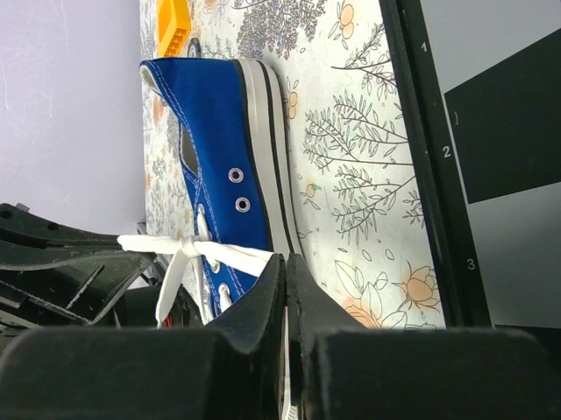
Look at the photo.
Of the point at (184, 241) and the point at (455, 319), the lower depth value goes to the point at (455, 319).
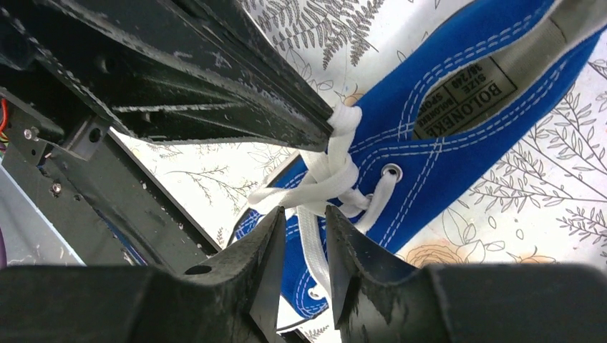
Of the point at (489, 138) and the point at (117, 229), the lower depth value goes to the point at (489, 138).
